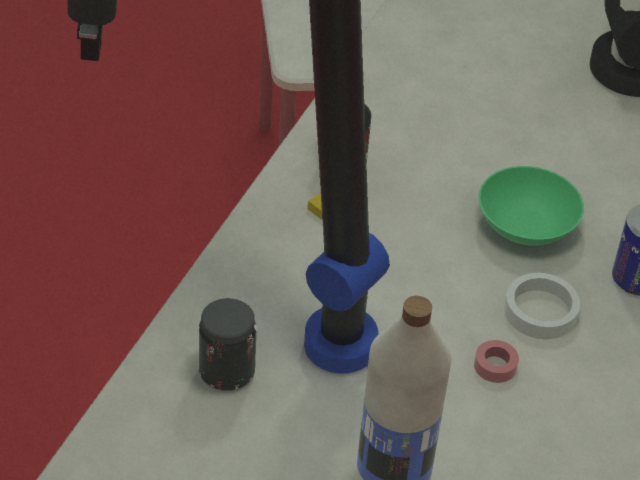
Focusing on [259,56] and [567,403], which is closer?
[567,403]

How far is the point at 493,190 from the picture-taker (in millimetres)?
2146

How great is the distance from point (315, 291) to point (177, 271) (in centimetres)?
130.3

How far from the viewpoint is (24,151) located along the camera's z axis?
3362 mm

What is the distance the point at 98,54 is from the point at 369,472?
2.020ft

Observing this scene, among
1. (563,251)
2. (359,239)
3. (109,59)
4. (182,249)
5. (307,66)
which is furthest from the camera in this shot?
(109,59)

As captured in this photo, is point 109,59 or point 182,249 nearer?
point 182,249

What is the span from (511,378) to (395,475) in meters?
0.276

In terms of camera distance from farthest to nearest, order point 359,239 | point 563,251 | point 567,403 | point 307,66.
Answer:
point 307,66
point 563,251
point 567,403
point 359,239

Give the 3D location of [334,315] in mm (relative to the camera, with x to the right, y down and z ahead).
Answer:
(18, 92, 1886)

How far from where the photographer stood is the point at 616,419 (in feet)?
6.254

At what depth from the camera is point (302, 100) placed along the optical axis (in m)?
3.532

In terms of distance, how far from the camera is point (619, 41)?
228.1cm

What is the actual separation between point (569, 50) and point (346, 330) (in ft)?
2.468

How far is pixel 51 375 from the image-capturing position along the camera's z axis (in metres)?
2.926

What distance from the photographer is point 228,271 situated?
2048 millimetres

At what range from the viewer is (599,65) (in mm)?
2350

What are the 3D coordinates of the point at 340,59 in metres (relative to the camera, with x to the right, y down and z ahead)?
(0.022, -0.190, 1.632)

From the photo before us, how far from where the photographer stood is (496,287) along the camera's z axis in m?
2.053

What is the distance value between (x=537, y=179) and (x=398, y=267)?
9.85 inches

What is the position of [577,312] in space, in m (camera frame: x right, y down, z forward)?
(0.332, 0.094, 1.997)

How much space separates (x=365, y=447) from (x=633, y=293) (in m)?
0.508
